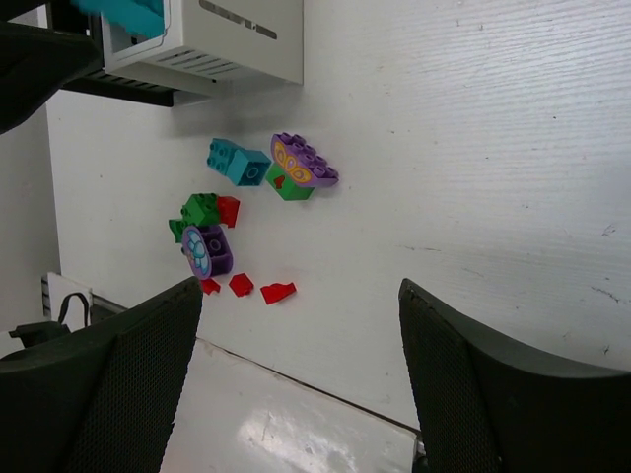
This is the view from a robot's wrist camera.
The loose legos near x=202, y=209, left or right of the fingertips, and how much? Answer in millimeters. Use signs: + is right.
-118
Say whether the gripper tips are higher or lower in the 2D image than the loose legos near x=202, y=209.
lower
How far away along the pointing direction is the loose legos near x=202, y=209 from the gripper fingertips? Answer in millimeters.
210
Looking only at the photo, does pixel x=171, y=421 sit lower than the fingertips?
yes
